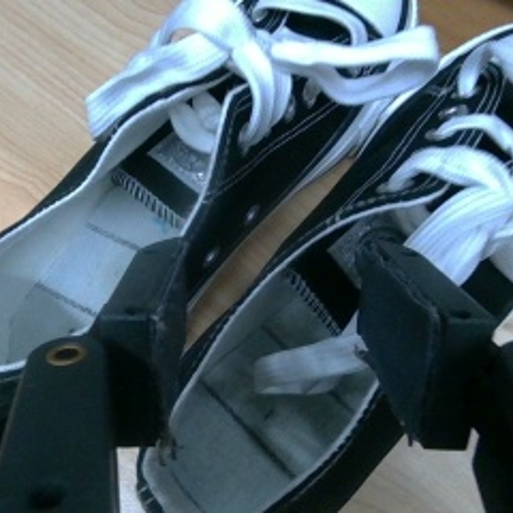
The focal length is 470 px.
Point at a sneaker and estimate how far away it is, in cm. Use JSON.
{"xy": [242, 103], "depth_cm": 13.0}
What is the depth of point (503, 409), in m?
0.063
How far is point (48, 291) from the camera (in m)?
0.182
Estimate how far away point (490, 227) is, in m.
0.139
